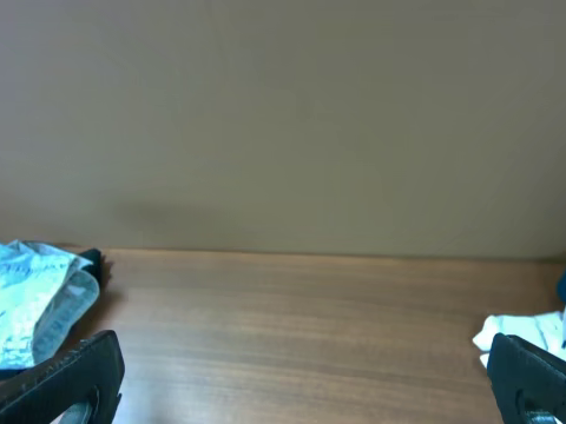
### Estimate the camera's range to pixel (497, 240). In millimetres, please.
608 millimetres

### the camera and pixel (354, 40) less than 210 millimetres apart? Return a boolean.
False

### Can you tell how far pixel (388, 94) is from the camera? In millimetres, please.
466 millimetres

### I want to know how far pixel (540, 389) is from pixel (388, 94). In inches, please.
17.4 inches

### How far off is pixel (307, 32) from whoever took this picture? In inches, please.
17.1 inches

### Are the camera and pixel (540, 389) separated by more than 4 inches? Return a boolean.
False

